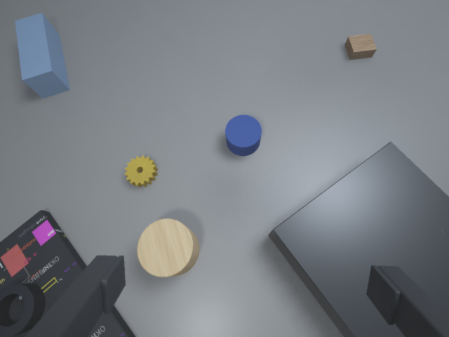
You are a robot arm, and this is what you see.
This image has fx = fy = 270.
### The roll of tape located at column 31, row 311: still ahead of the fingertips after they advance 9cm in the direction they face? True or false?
true

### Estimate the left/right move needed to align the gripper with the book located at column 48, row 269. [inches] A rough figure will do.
9 left

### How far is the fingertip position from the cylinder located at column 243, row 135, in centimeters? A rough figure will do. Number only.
26

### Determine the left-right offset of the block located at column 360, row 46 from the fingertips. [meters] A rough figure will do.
0.19 right

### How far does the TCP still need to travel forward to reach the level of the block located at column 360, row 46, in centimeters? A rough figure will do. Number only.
35

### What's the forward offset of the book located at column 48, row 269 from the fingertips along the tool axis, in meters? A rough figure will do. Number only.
0.19

